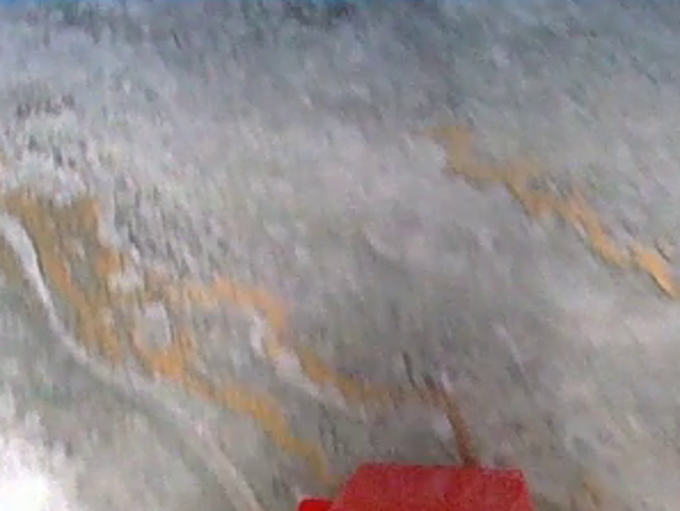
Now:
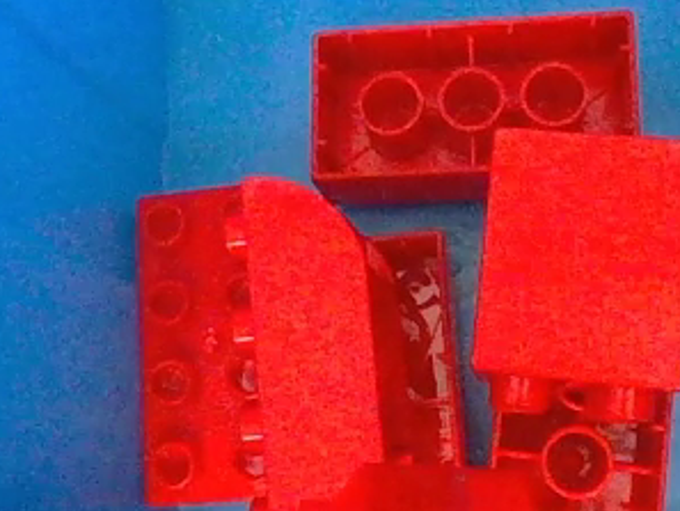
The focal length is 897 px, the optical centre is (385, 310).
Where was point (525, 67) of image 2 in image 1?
out of view
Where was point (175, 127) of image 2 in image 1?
out of view
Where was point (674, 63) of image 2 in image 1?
out of view
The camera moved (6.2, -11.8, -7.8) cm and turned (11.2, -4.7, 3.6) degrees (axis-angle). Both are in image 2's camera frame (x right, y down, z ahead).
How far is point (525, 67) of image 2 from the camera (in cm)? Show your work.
Match in image 1: out of view, so can't triangulate
Depth ≈ 18.1 cm
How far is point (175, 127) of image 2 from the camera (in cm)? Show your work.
Match in image 1: out of view, so can't triangulate
Depth ≈ 20.6 cm
